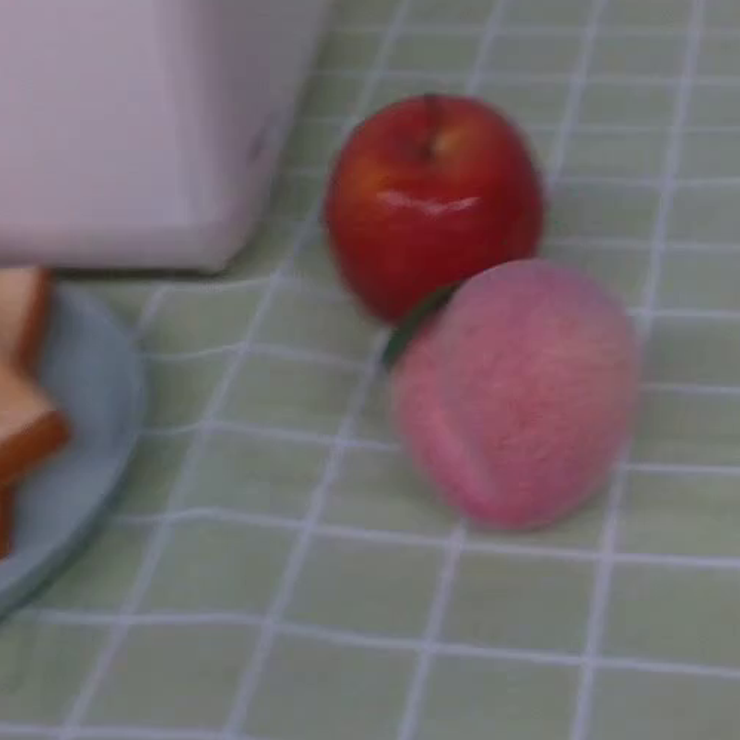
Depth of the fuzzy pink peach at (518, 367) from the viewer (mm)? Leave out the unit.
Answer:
391
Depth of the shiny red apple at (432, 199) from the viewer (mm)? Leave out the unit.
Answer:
455
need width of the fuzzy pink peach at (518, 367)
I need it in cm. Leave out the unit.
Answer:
7.9
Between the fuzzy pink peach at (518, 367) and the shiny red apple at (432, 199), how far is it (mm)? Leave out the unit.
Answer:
93
